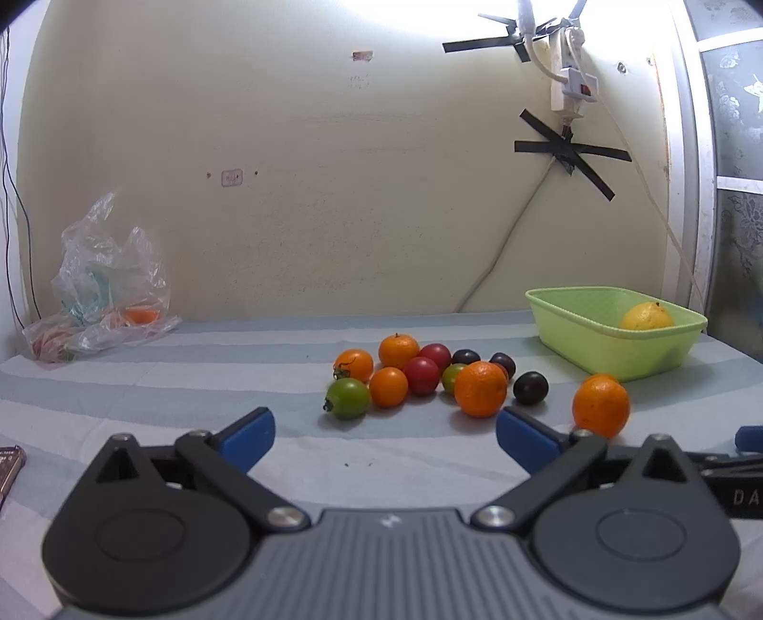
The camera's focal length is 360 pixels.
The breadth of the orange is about 38 millimeters.
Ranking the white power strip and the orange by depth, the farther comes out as the white power strip.
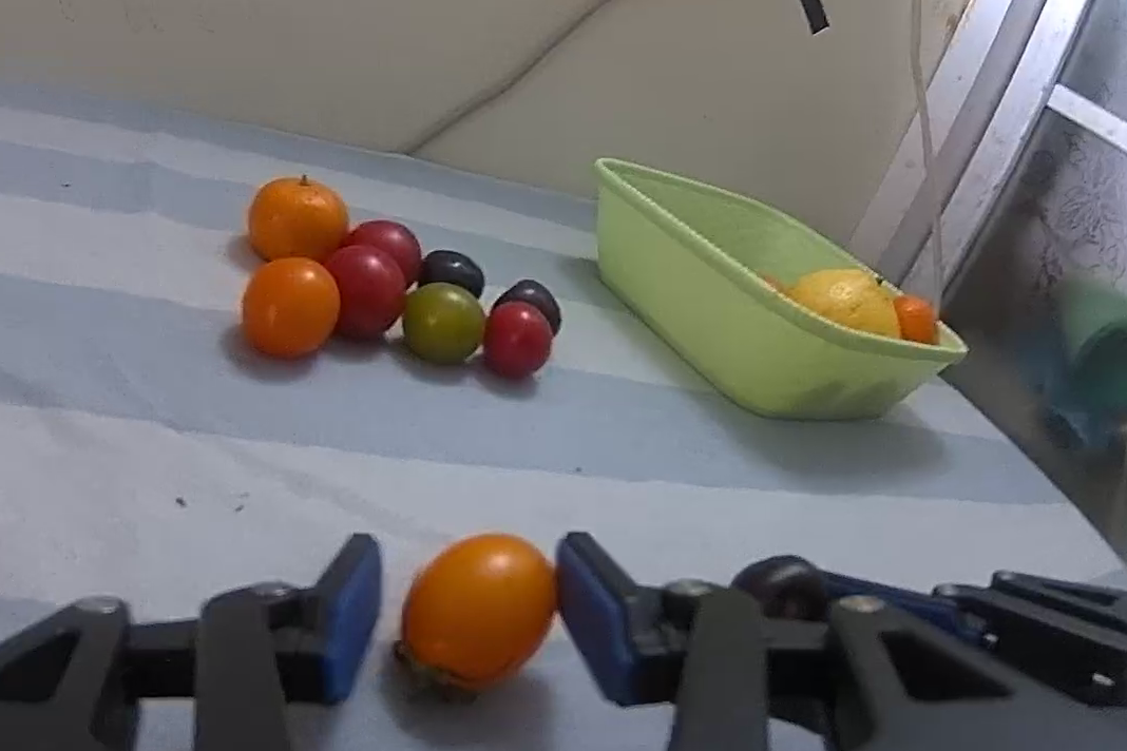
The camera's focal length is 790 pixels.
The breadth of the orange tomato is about 28 millimeters.
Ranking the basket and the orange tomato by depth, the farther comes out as the basket.
